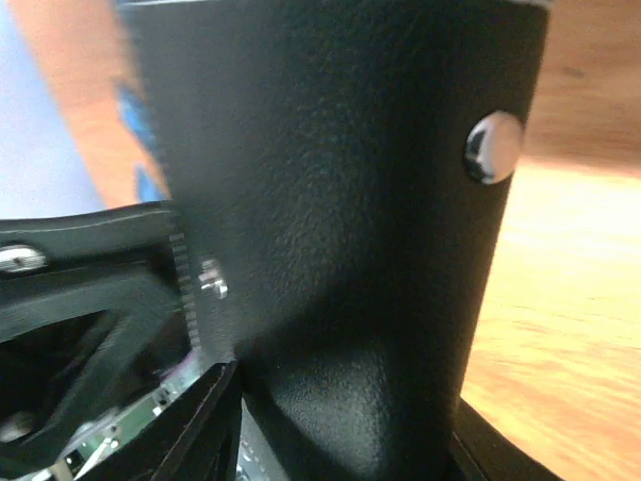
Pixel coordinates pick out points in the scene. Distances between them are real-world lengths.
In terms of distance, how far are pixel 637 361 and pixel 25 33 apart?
2.106ft

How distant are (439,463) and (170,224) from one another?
7.8 cm

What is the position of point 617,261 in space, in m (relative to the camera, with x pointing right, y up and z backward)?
(0.084, -0.006, -0.118)

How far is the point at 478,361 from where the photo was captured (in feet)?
0.592

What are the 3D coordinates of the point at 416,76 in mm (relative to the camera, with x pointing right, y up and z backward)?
(9, 15, -38)

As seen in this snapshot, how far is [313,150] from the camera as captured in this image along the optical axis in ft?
0.153

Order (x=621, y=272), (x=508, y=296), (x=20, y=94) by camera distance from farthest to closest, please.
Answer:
1. (x=20, y=94)
2. (x=508, y=296)
3. (x=621, y=272)

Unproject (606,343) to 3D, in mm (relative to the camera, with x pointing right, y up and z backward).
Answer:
(91, -33, -133)

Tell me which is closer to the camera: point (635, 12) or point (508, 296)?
point (635, 12)

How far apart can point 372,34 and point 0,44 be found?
0.731m

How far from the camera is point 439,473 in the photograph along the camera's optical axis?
2.46 inches

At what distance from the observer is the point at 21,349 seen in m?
0.125

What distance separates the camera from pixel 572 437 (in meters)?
0.162

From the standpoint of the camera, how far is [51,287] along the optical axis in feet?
0.323

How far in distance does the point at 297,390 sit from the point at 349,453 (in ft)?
0.041

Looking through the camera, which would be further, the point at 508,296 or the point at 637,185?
the point at 508,296

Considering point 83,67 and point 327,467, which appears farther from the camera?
point 83,67

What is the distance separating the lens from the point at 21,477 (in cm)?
12.4

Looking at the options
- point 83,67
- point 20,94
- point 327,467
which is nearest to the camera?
point 327,467

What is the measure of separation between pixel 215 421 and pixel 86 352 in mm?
60

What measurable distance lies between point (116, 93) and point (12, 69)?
36.0 centimetres

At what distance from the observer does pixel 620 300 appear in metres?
0.123

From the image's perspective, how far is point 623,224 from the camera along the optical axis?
0.112 metres
